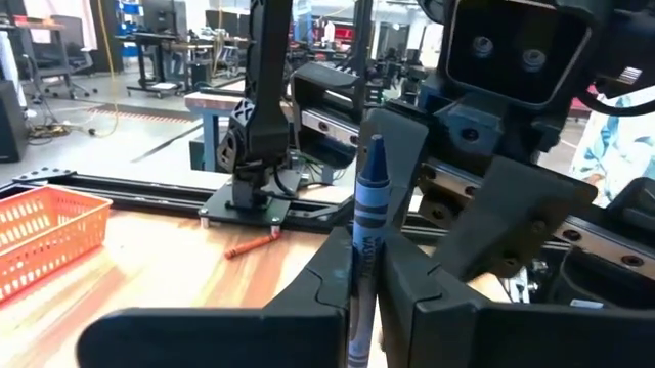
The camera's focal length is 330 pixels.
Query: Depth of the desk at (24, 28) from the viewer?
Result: 381.7 centimeters
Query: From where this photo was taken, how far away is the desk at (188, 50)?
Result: 500.0 centimeters
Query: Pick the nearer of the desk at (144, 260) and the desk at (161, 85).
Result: the desk at (144, 260)
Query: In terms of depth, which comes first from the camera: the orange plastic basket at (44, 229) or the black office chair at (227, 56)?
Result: the orange plastic basket
